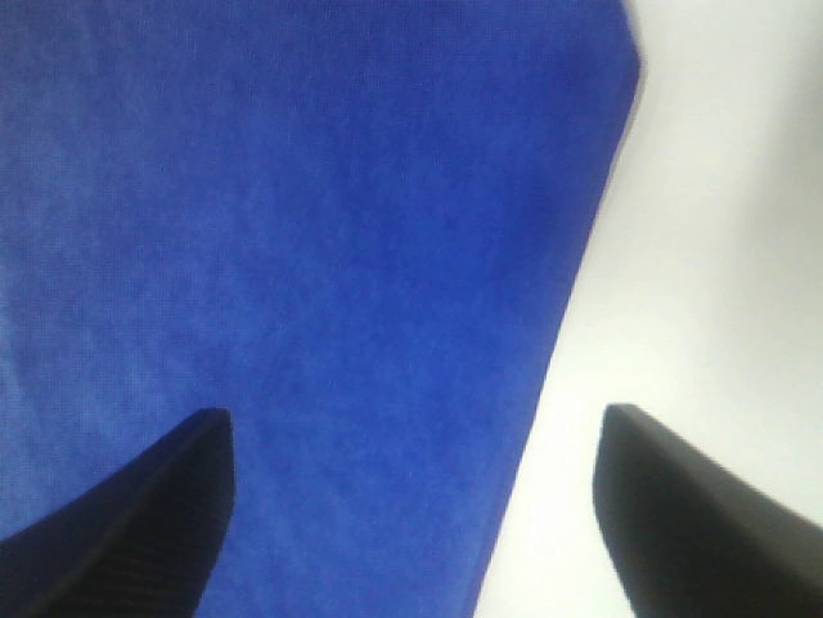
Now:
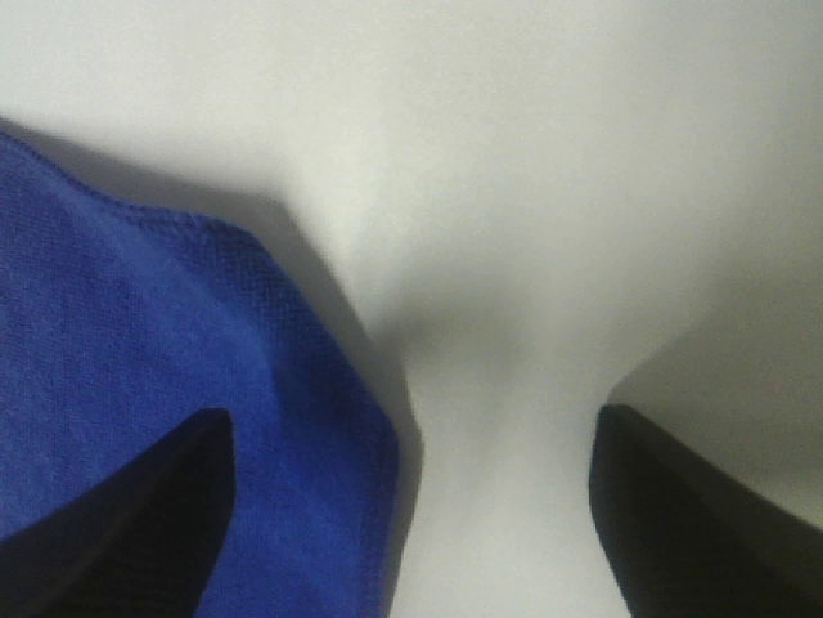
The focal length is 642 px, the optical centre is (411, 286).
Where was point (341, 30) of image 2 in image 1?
out of view
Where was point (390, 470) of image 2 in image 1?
[628, 82]
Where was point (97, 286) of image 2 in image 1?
out of view
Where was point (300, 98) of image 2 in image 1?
out of view
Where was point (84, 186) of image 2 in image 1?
out of view
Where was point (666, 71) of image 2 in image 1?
out of view
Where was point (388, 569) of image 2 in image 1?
[603, 178]
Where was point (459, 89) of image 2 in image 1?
out of view
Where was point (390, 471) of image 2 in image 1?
[628, 83]
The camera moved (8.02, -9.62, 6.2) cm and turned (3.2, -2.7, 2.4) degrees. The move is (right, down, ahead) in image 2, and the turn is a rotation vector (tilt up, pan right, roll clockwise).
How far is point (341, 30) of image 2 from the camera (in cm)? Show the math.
Same point in image 1: out of view, so can't triangulate
Depth: about 12.7 cm
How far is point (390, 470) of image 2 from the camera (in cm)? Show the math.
Same point in image 1: (628, 82)
Lens distortion: small
Corrected for the turn = (628, 82) rotated by (-3.2, 2.7, -2.4) degrees = (650, 108)
Disparity in y = 108 - 470 = -362 px
Pixels from centre = 108 - 286 = -178 px
Depth = (focal length * move down - pixels from centre * move ahead) / disparity = (642 * (-9.62) - (-178) * 6.2) / (-362) = (-6176.04 - (-1103.6)) / (-362) = -5072.44 / (-362) = 14.0 cm
